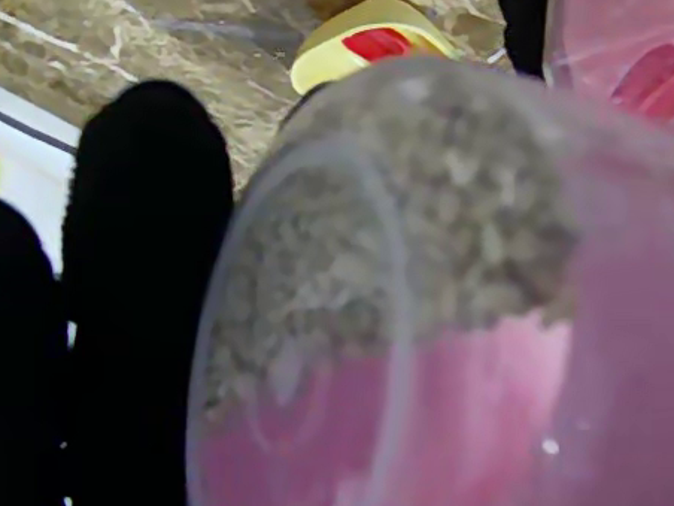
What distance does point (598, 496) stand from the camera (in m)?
0.067

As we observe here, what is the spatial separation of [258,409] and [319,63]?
42.2 cm

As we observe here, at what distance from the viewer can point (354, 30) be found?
0.455 metres

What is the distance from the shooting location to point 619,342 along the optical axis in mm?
69

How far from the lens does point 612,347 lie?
0.069m

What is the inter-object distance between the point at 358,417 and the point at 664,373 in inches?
1.06

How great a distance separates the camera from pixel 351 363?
0.075m

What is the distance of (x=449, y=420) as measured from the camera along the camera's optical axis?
0.069 metres

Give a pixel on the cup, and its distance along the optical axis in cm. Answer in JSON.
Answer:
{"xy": [547, 409], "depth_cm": 6.8}

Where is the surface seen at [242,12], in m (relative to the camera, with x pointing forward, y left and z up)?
(0.484, 0.055, 0.141)

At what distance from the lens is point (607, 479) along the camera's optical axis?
0.067 meters

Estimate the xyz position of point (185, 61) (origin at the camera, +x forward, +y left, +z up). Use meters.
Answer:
(0.531, 0.097, 0.123)

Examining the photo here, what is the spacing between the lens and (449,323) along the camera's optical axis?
0.070 m
